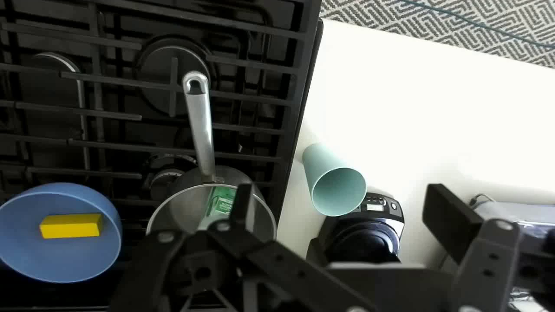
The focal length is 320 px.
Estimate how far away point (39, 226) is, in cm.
51.2
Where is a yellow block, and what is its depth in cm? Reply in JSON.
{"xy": [72, 225], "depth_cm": 50.5}
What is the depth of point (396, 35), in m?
0.509
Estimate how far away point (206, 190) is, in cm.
54.0
